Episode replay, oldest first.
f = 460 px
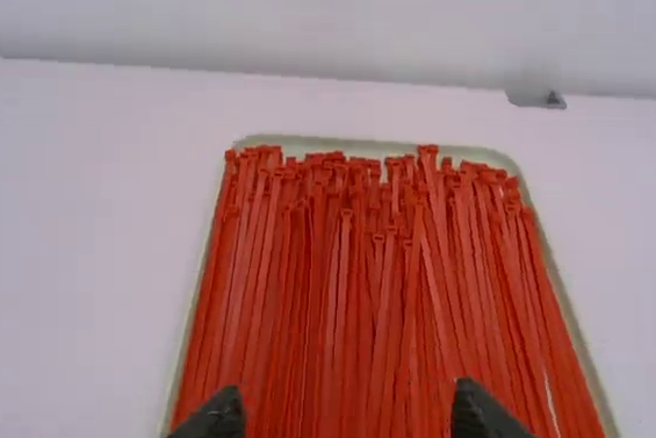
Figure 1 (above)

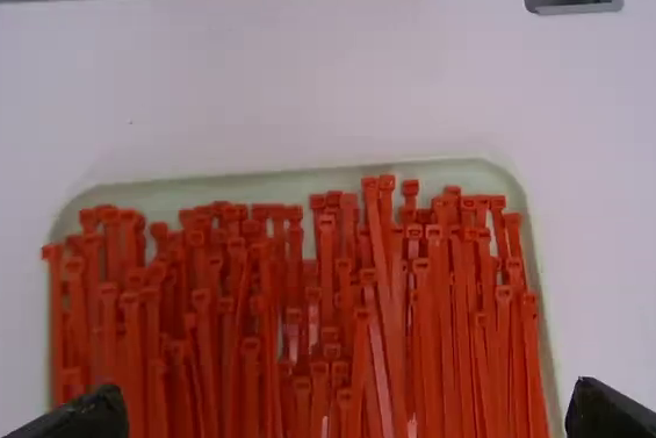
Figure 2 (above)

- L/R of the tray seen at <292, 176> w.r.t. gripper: left
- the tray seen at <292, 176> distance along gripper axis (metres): 0.178
